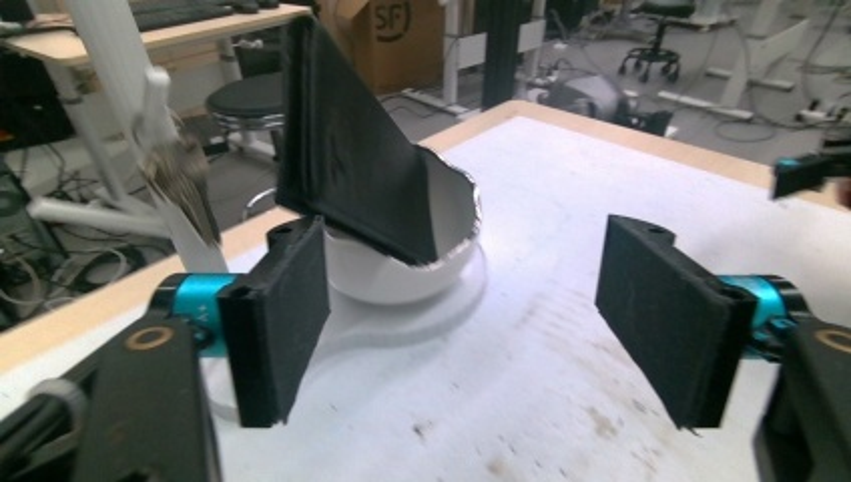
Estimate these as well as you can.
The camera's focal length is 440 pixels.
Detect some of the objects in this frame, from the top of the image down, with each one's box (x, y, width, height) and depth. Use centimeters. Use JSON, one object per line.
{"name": "cardboard box", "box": [321, 0, 123, 94], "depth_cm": 252.7}
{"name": "wooden desk", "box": [4, 4, 305, 62], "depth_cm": 105.5}
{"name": "black folded panel", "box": [277, 16, 161, 249], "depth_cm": 22.3}
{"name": "black stool", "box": [207, 72, 78, 87], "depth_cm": 104.5}
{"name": "wooden desk", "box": [0, 102, 851, 380], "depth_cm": 30.5}
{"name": "white bowl", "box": [325, 147, 155, 158], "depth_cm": 29.0}
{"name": "black folded panel", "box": [596, 215, 161, 213], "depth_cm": 8.8}

